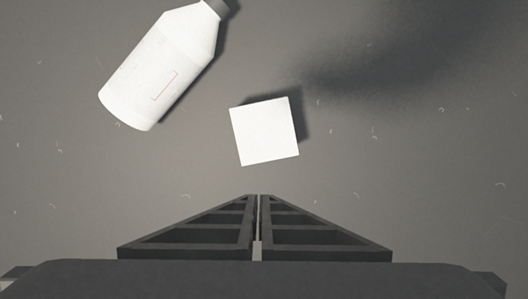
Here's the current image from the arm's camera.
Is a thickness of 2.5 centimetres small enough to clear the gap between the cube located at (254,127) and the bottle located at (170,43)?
yep
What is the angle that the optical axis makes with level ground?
80°
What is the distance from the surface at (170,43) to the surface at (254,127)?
11.2 centimetres
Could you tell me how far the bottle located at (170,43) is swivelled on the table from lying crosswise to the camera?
47°
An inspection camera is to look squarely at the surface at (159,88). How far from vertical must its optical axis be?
35°
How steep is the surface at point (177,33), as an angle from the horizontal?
0°
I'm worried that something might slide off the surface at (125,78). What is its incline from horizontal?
20°
